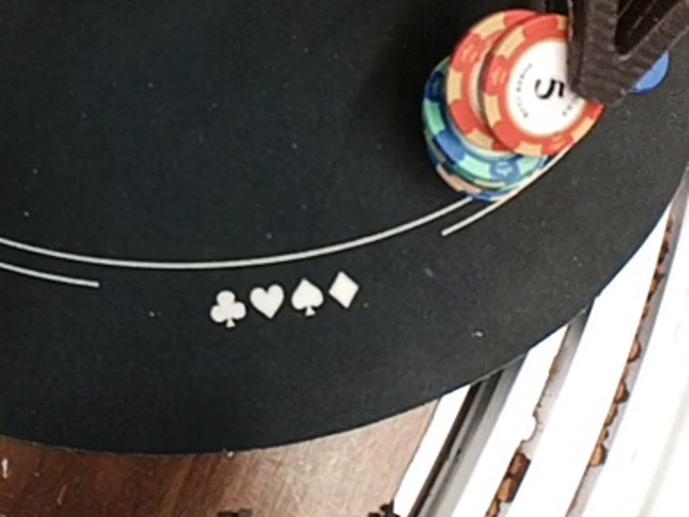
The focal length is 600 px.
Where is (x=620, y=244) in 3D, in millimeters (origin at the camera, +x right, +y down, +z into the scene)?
(96, -4, 194)

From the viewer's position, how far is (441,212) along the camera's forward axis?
0.18 metres

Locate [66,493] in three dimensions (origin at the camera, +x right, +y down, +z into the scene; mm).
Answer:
(-74, 64, 141)

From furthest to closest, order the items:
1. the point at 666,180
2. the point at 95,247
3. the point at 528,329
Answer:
the point at 666,180, the point at 528,329, the point at 95,247

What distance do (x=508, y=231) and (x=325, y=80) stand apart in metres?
0.07

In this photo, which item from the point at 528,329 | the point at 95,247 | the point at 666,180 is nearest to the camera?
the point at 95,247

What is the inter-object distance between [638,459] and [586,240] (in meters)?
0.08

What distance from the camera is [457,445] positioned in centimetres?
17.2

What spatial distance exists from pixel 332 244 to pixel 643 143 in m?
0.13

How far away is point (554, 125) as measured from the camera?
0.501ft

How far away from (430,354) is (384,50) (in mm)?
95

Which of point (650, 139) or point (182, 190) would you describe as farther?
point (650, 139)

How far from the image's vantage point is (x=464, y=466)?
0.17 metres

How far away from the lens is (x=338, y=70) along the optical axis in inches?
6.94

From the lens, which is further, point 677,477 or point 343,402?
point 677,477

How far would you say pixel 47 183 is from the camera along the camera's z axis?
149 millimetres

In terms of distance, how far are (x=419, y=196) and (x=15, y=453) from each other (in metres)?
0.14

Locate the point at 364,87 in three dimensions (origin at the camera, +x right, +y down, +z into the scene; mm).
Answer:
(7, -52, 178)

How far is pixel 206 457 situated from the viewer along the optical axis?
15.3 cm

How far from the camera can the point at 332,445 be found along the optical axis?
0.16m

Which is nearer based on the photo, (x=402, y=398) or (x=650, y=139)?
(x=402, y=398)

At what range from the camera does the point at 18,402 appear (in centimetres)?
13.9

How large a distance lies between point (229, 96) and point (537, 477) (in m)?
0.15
